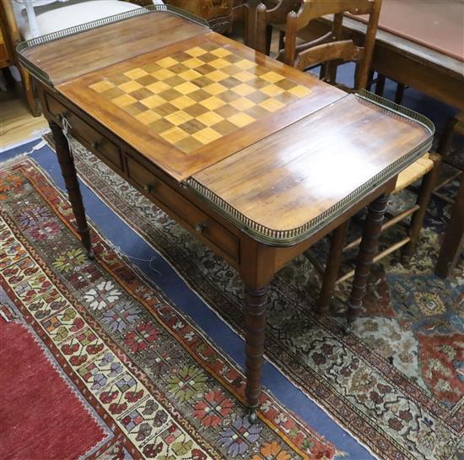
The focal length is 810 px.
Say the depth of the turned table leg near x=72, y=186. A rough figure will do. Reply in plain English.
The turned table leg near x=72, y=186 sits about 248 centimeters away.
Say the depth of the wooden games table near x=225, y=142. A rough figure will do. Reply in plain English.
The wooden games table near x=225, y=142 sits about 191 centimeters away.
Say the depth of pixel x=90, y=278. A rough figure will do. Reply in plain English.
Pixel x=90, y=278 sits about 258 centimeters away.
Say the depth of pixel x=330, y=149. A rough figure will do. Reply in plain English.
Pixel x=330, y=149 sits about 187 centimeters away.
Say the depth of pixel x=170, y=272. A rough figure will do. Reply in plain English.
Pixel x=170, y=272 sits about 260 centimeters away.
Say the depth of pixel x=175, y=199. A rough figure will do. Reply in plain English.
Pixel x=175, y=199 sits about 192 centimeters away.
The turned table leg near x=72, y=186 is how far from the wooden games table near x=225, y=142? A rough figure will do. Reply in plain English.
75 centimeters
